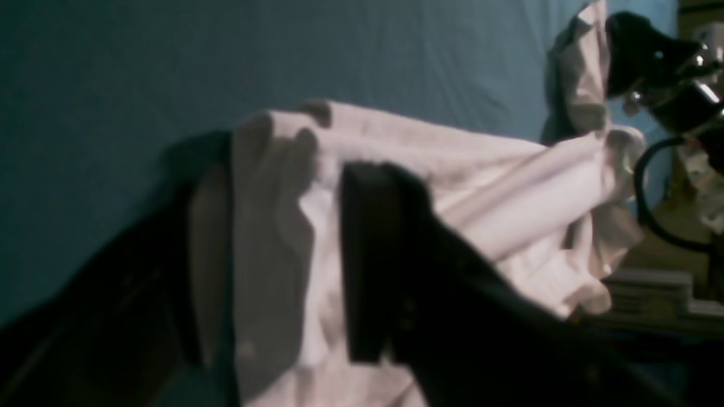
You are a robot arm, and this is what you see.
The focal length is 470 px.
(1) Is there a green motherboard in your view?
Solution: No, I don't see a green motherboard.
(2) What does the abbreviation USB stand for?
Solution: Universal Serial Bus
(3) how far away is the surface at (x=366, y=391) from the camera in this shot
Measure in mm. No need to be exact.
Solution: 236
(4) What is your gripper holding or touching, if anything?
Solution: Apparently a pale, crumpled cloth
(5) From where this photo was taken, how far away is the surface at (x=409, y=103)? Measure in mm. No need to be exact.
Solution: 278
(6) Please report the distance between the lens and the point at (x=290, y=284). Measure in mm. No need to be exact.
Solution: 171
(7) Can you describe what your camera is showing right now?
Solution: A crumpled pale pinkish-white cloth lies on a dark teal surface, with blurry dark gripper fingers in front and some dark equipment and a cable at the upper right.
